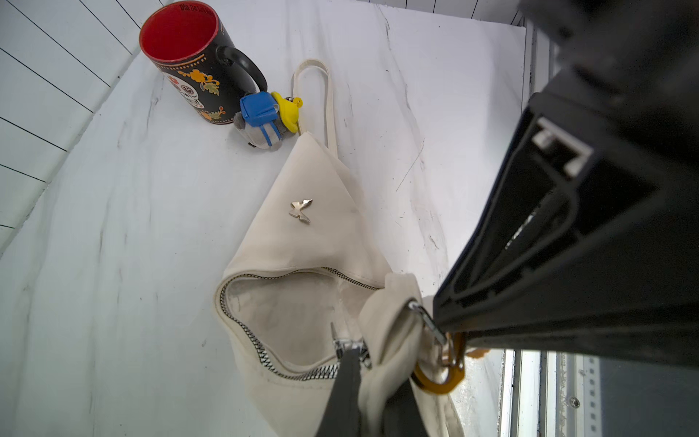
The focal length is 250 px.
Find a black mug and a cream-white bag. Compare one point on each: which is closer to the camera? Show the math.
Black mug: at (185, 41), depth ≈ 35.4 cm
Cream-white bag: at (287, 293), depth ≈ 27.0 cm
Depths: 27.0 < 35.4
Closer to the camera: cream-white bag
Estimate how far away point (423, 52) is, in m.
0.426
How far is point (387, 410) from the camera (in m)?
0.069
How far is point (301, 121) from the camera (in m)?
0.368
